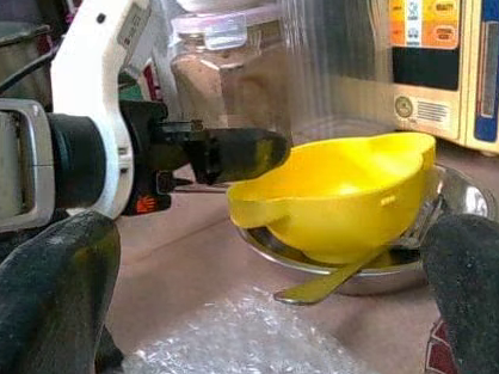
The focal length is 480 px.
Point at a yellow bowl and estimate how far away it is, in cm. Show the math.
Location: (343, 196)
Opposite edges: (231, 213), (423, 192)
Apparent size = √((423 − 231)² + (213 − 192)²) = 193 px
Actual size ≈ 11.2 cm
Distance from the camera = focal length × actual size / apparent size = 480 × 11.2 / 193 = 27.9 cm
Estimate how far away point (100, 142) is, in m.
0.218
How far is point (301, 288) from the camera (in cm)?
22.4
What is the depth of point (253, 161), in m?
0.263
